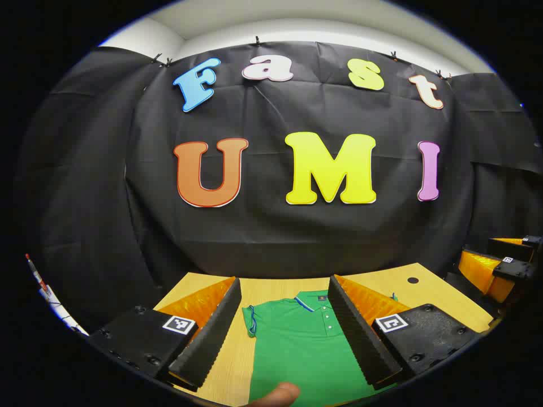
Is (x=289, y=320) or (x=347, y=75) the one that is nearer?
(x=289, y=320)

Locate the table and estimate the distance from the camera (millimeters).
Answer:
(425, 293), 385 millimeters

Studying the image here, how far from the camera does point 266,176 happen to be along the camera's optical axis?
642 mm

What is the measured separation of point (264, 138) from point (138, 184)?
56.8 cm

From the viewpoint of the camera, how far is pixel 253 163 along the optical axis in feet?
2.121

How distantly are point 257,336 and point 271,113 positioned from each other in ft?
2.755

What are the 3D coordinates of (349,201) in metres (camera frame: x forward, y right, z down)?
(0.602, 0.279, -0.009)

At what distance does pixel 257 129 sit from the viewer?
0.643 m

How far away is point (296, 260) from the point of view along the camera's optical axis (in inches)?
25.79

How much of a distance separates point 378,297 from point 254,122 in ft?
2.347

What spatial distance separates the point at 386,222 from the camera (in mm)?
598

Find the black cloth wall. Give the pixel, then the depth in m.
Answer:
(289, 237), 0.648 m

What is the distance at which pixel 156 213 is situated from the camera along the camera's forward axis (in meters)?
0.647

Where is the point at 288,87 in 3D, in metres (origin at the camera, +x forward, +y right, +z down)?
(0.616, 0.058, -0.559)

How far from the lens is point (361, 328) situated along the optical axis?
6.3 centimetres

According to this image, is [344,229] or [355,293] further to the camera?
[344,229]

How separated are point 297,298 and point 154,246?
0.663m

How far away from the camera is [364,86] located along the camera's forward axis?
1.890 ft

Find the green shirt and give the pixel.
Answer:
(300,351)

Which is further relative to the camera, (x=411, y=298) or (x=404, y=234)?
(x=404, y=234)
